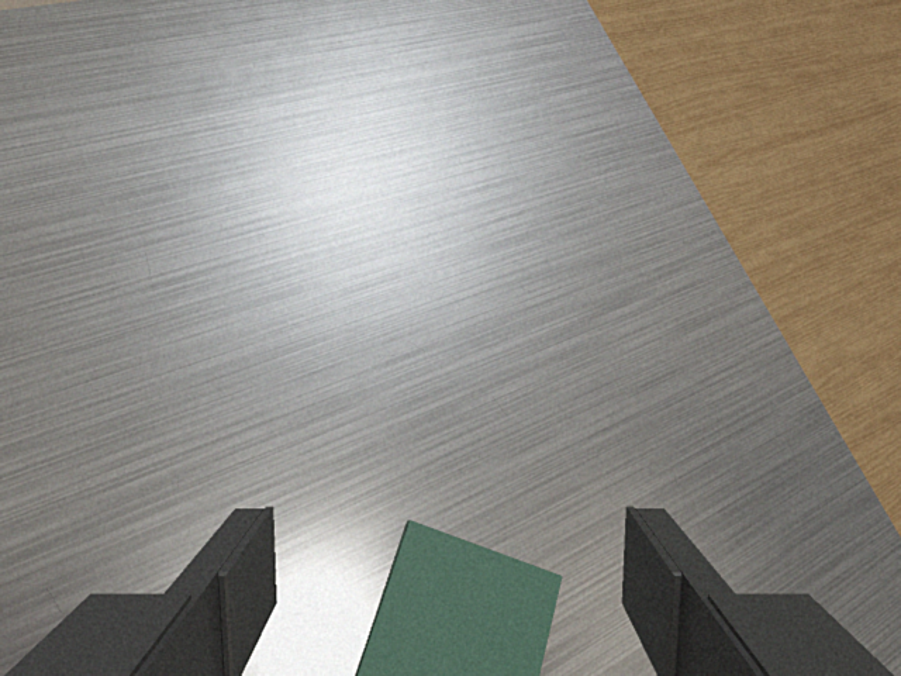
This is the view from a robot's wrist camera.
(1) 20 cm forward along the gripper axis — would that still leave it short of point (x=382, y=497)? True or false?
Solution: False
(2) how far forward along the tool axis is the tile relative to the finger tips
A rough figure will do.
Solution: Roughly 9 cm
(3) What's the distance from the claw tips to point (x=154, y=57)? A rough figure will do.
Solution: Roughly 28 cm
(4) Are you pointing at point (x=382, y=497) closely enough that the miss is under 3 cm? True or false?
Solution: False
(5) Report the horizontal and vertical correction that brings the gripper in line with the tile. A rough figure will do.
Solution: Right by 0 cm, down by 7 cm
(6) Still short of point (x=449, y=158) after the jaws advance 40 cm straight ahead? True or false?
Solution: False
